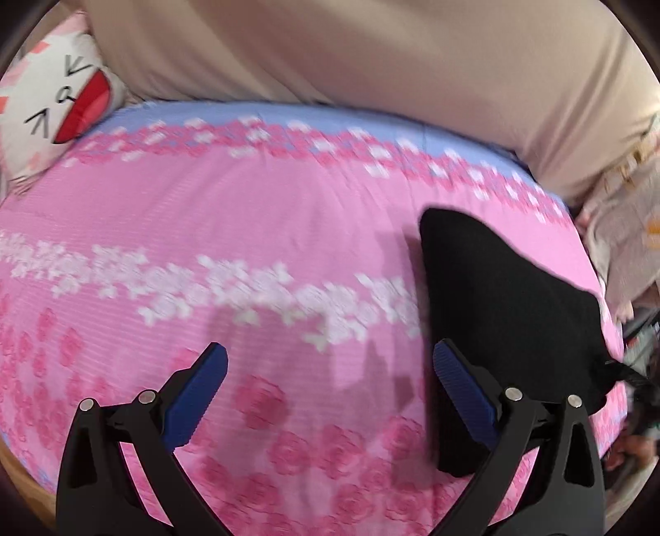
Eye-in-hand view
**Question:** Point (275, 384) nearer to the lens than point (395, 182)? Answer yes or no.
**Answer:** yes

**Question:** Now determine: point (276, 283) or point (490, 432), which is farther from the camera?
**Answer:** point (276, 283)

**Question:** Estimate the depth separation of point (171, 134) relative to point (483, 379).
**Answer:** 25.1cm

